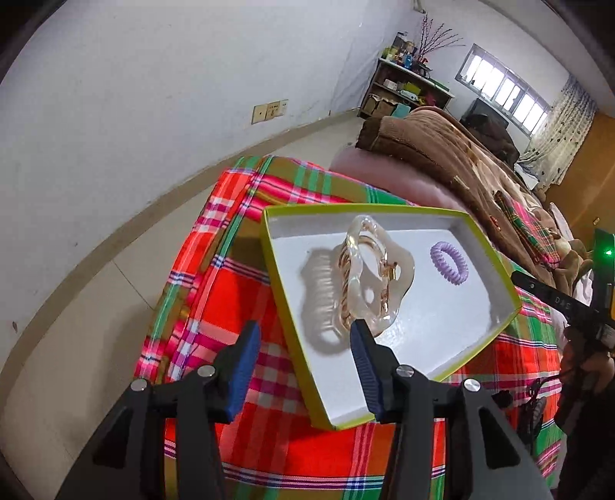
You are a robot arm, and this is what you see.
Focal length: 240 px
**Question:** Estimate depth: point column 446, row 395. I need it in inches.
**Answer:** About 2.5 inches.

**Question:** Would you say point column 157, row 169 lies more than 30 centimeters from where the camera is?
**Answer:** Yes.

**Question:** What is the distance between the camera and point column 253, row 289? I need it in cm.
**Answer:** About 16.0 centimeters.

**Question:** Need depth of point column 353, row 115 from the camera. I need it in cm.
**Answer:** About 176.3 centimeters.

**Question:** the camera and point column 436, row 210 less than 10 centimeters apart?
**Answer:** No.

